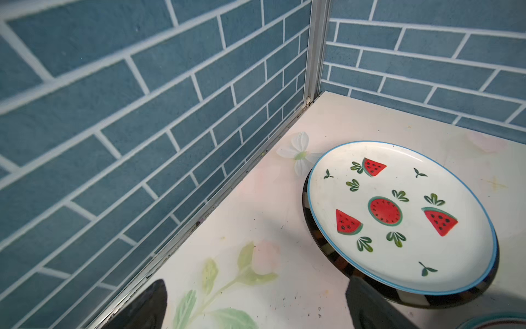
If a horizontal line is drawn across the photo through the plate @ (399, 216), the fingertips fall below it.
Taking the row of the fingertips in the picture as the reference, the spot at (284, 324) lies below it.
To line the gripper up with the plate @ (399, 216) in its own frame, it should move 189 mm to the right and 59 mm down.
